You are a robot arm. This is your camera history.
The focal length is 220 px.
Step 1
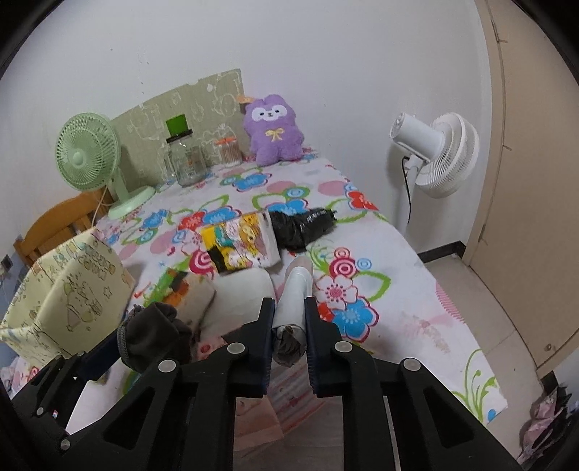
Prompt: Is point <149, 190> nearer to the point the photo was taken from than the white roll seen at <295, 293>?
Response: Nope.

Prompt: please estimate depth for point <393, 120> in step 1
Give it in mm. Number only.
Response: 611

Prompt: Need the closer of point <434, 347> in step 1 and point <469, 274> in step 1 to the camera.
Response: point <434, 347> in step 1

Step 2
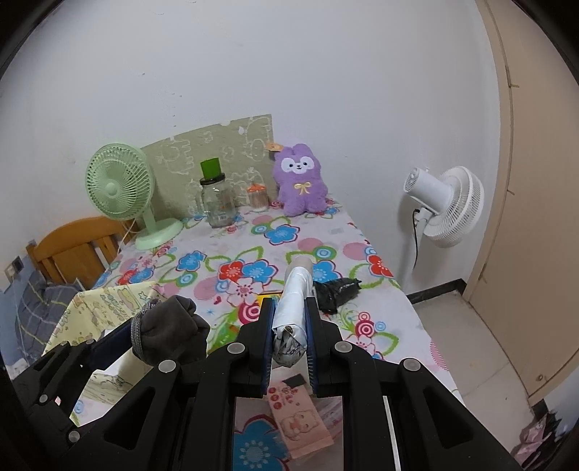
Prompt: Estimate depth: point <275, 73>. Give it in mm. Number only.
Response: 510

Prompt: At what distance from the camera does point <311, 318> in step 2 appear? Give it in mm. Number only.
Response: 98

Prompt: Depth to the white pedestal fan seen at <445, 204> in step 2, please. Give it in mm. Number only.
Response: 565

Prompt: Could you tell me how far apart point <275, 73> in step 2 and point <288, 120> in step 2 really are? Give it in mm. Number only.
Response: 162

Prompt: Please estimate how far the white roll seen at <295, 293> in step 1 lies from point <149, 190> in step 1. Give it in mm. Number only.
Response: 627

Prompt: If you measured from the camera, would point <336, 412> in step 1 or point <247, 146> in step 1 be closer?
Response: point <336, 412> in step 1

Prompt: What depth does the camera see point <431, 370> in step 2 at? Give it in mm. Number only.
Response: 198

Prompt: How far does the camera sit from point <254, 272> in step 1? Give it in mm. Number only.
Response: 205

